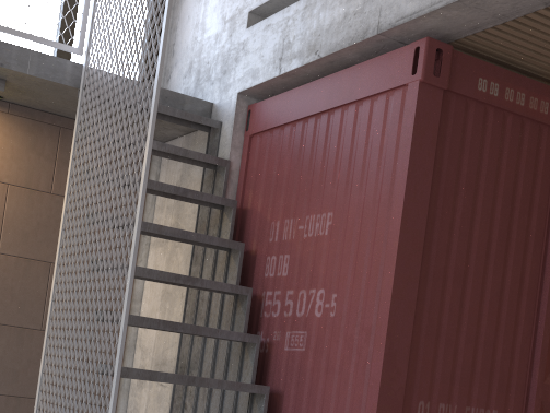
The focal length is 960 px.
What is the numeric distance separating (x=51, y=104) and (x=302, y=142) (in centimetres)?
202

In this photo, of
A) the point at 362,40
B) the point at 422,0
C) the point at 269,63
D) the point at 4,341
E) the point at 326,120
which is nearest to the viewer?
the point at 422,0

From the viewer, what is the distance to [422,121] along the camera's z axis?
5000 mm

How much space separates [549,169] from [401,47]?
1102mm

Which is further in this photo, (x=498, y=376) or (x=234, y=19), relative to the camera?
(x=234, y=19)

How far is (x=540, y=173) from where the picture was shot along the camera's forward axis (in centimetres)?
543

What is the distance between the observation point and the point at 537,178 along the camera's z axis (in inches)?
213

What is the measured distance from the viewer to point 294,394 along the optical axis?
17.9ft

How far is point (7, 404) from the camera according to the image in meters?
6.80

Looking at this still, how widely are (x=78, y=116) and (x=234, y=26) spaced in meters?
1.34

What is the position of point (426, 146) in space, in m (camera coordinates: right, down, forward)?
(0.78, -0.30, 5.01)

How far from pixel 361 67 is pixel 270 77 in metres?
0.90

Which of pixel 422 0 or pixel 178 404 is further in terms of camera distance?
pixel 178 404

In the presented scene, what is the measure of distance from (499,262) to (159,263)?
2.92 meters

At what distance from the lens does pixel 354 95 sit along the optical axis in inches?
217

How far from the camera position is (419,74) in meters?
5.02

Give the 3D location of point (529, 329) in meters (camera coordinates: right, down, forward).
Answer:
(1.42, 0.68, 5.30)

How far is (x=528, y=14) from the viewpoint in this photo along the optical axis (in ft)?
15.6

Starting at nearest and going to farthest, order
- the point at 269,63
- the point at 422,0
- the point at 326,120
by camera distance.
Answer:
1. the point at 422,0
2. the point at 326,120
3. the point at 269,63

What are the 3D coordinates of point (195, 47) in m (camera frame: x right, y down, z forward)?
(-0.60, -1.17, 7.45)

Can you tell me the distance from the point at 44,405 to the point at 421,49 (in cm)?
307

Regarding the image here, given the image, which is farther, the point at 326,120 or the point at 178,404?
the point at 178,404

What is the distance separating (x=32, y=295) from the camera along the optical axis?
6.98 meters
